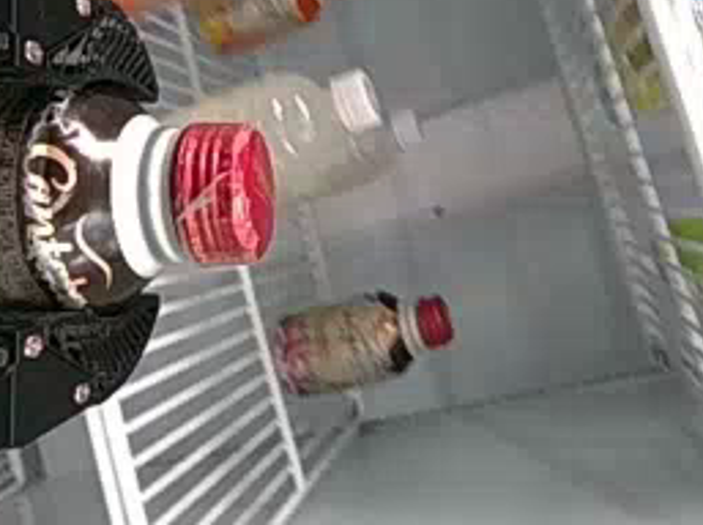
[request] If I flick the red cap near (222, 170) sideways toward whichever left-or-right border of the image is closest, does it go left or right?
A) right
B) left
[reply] B) left
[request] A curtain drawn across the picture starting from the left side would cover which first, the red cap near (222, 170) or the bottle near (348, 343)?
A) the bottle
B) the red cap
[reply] B) the red cap
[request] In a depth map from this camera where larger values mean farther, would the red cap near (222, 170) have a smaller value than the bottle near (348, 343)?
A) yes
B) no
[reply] A) yes
